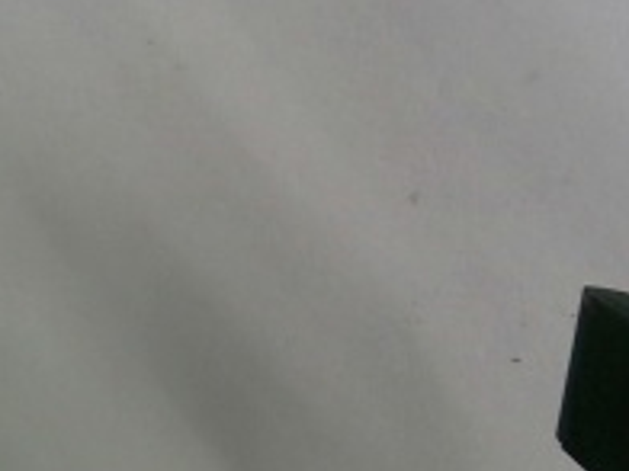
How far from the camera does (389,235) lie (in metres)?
0.159

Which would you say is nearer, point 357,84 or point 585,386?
point 585,386

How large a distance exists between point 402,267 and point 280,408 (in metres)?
0.041

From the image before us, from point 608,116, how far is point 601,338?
0.081 meters

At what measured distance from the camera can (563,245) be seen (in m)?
0.162

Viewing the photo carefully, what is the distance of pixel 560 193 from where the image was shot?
16.2 cm

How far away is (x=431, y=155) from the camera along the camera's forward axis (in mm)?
159

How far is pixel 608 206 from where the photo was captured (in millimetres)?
163

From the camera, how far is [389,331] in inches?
6.26

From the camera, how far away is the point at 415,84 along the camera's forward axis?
6.26 inches

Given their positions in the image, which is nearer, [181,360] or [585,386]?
[585,386]

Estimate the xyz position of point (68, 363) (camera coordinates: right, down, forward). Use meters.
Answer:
(-0.056, 0.029, 0.152)

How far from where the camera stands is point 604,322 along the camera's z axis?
0.095 meters

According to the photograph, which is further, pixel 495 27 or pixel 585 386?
pixel 495 27

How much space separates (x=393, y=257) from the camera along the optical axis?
159 mm

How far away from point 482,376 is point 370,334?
0.086ft

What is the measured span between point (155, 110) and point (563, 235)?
92 millimetres

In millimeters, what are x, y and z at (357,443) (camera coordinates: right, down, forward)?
(9, 47, 158)

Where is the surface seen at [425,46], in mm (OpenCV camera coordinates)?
(23, -40, 159)

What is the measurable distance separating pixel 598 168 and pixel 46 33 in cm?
12.4

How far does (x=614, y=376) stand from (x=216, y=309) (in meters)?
0.085
